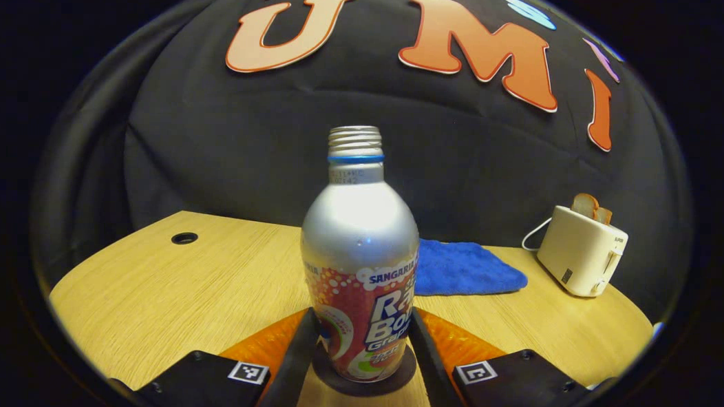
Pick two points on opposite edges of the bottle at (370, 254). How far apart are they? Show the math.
Real span ≈ 5.3 cm
Opposite edges: (302, 254), (417, 254)
Span in the image = 417 - 302 = 115 px
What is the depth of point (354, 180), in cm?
9.4
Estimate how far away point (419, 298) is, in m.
0.268
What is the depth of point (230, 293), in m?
0.219
